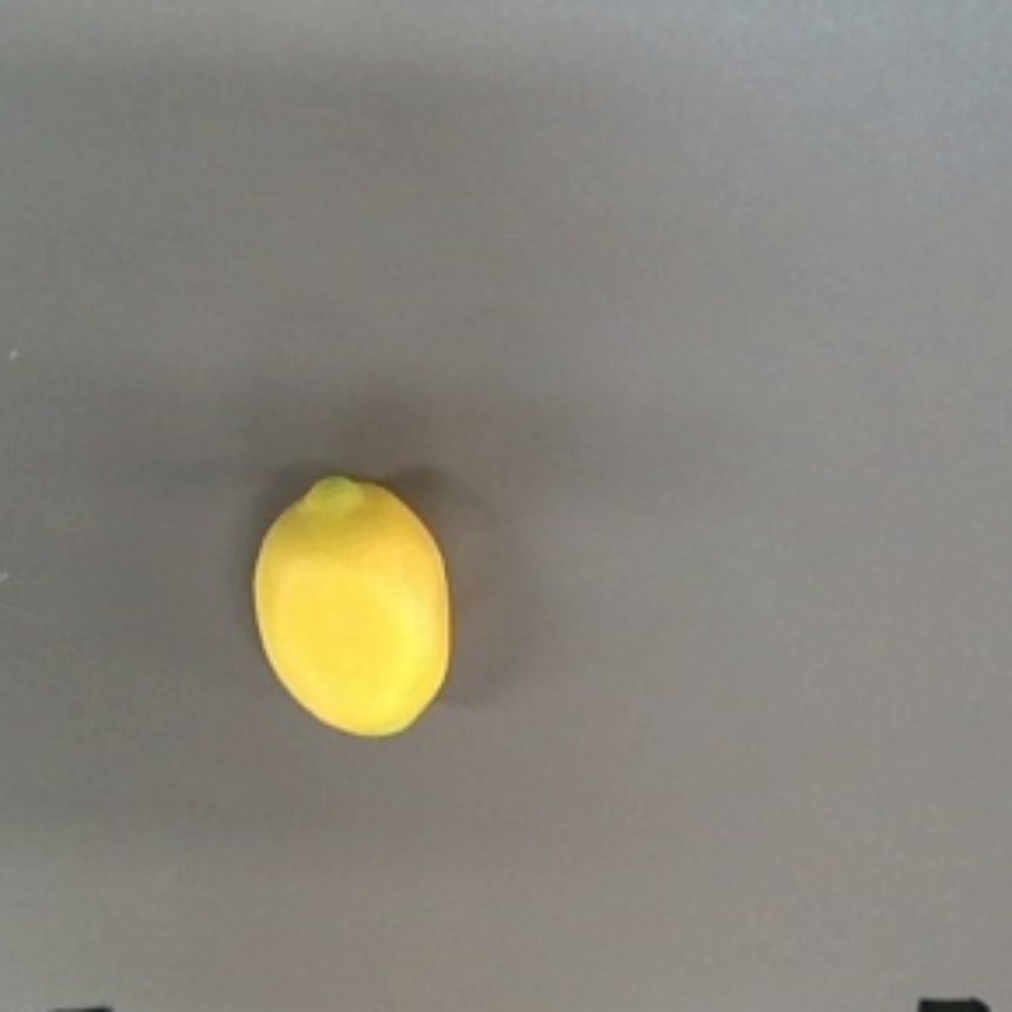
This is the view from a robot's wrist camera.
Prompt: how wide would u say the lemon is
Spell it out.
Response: Six centimetres

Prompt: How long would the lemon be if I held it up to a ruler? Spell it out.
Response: Nine centimetres

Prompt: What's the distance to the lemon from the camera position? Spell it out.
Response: Forty-four centimetres

